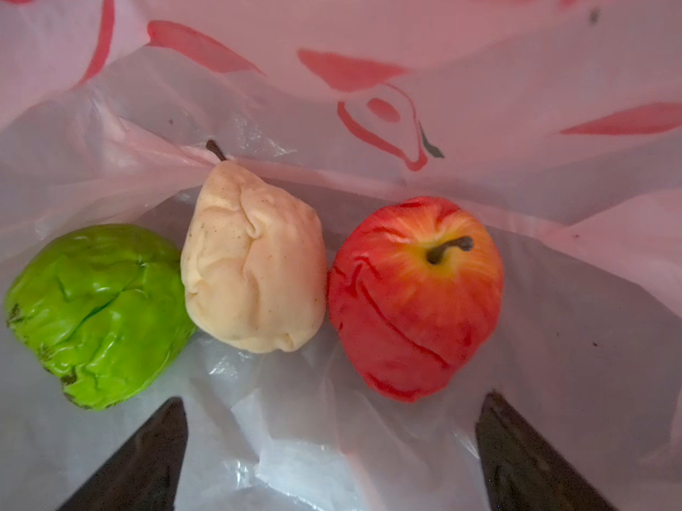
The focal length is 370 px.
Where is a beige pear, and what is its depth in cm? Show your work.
Location: (253, 261)
Opposite edges: (185, 239), (326, 281)
Apparent size = sqrt((326 - 185)**2 + (281 - 239)**2) = 147 px
True size ~ 6.2 cm
Depth = focal length * true size / apparent size = 370 * 6.2 / 147 = 15.6 cm
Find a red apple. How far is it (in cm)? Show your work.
Location: (416, 295)
Opposite edges: (351, 361), (479, 221)
Apparent size = sqrt((479 - 351)**2 + (361 - 221)**2) = 190 px
True size ~ 7.4 cm
Depth = focal length * true size / apparent size = 370 * 7.4 / 190 = 14.4 cm
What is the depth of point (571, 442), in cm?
15.5
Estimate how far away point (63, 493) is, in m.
0.173
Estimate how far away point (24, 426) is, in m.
0.186
